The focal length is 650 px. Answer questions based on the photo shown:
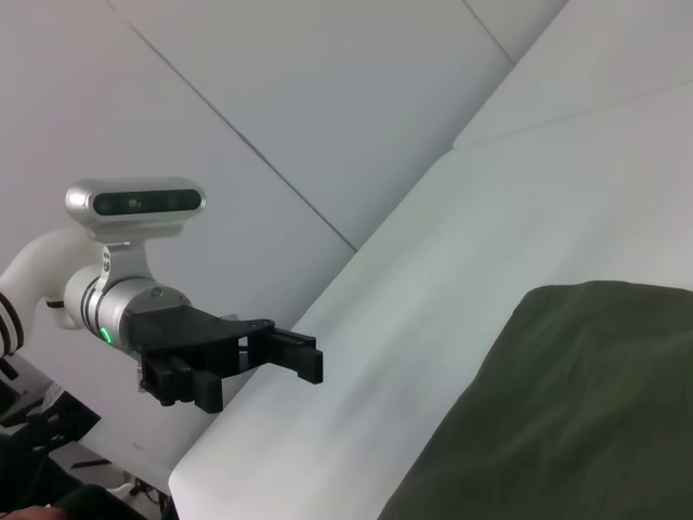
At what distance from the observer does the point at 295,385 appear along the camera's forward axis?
747mm

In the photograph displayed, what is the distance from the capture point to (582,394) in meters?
0.385

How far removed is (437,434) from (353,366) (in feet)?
0.727

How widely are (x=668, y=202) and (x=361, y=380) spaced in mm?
308

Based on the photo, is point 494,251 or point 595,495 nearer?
point 595,495

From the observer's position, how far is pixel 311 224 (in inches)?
37.86

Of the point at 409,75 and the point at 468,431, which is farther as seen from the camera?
the point at 409,75

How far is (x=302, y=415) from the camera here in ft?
2.199

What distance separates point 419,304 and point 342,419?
13.7 cm

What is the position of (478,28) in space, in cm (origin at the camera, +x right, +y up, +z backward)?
(19.5, 36.7, -102.9)

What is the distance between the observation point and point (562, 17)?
100.6 cm

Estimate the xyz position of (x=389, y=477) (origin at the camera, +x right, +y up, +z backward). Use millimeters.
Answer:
(26, -153, -473)

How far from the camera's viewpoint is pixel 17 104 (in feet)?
2.705

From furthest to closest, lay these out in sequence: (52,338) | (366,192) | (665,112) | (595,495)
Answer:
(366,192), (52,338), (665,112), (595,495)

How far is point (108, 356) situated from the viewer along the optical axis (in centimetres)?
87.0

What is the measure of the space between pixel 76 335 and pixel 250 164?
1.059 ft

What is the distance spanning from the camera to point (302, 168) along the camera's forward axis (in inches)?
37.50

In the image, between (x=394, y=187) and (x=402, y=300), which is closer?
(x=402, y=300)

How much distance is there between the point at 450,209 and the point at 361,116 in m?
0.277

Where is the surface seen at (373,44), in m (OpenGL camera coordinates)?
(0.030, 0.325, -0.976)

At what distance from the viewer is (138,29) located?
2.830ft

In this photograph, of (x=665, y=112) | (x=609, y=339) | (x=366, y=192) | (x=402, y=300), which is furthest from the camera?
(x=366, y=192)

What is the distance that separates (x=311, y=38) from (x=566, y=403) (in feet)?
2.338
